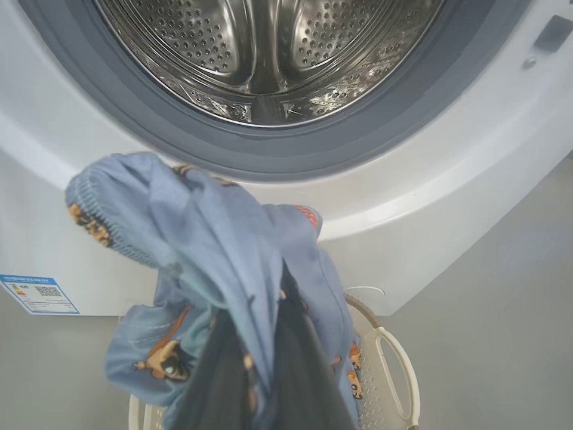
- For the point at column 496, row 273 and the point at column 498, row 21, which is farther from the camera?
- the point at column 496, row 273
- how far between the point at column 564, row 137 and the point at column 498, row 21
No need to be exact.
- about 143 mm
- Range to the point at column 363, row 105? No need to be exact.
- about 280 mm
